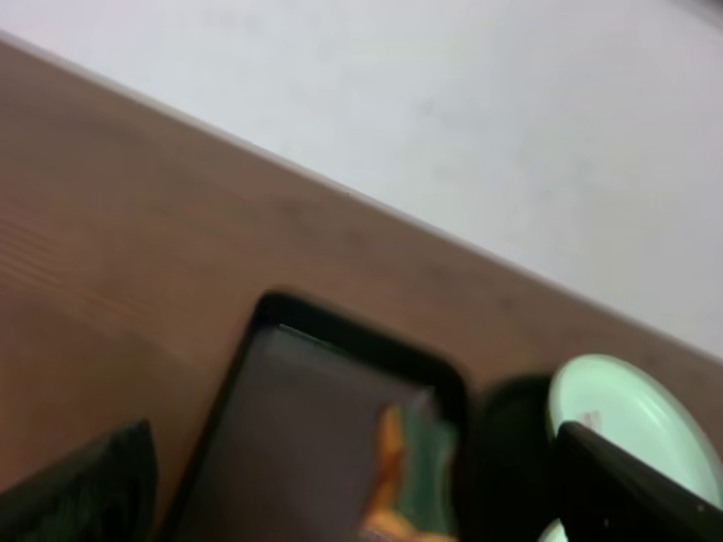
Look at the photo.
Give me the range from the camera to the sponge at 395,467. That's 34.4 centimetres.
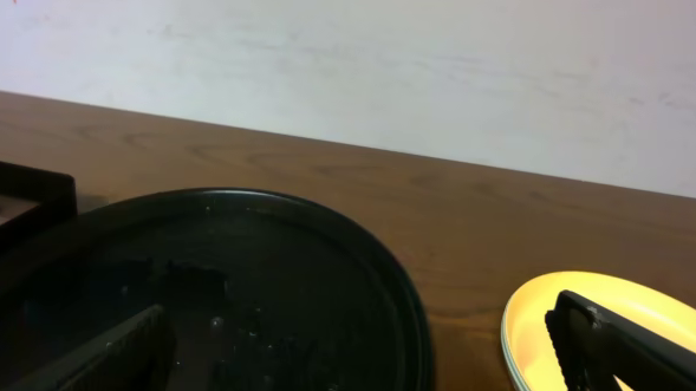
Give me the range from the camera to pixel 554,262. That's 41.8 centimetres.
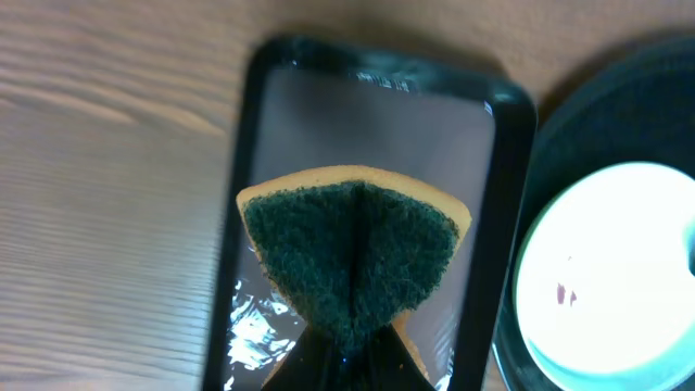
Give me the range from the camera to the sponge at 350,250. That's 8.9 centimetres.
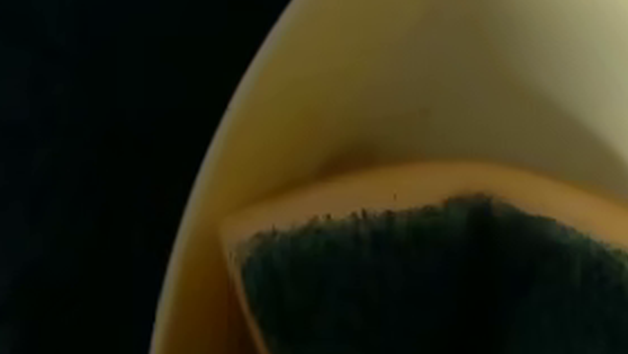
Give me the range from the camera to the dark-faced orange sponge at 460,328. That's 8.3 centimetres.
